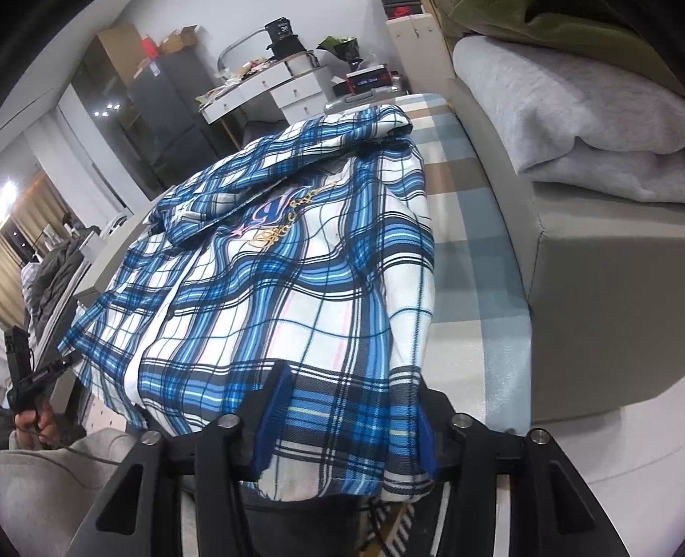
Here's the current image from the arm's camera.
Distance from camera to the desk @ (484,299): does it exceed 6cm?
Yes.
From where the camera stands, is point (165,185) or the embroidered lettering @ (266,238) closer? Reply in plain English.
In this photo, of point (165,185) and the embroidered lettering @ (266,238), the one closer to the camera is the embroidered lettering @ (266,238).
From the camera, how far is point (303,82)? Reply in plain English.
The depth of point (303,82) is 132.7cm.
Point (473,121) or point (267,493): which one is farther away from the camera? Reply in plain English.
Looking at point (473,121) and point (267,493), the one further back is point (473,121).
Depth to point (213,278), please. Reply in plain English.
From where the picture was taken, point (213,278) is about 23.0cm away.
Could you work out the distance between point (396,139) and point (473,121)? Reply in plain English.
Point (396,139) and point (473,121) are 9.8cm apart.
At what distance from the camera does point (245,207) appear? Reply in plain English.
The range from the camera to point (245,207) is 30.9cm.
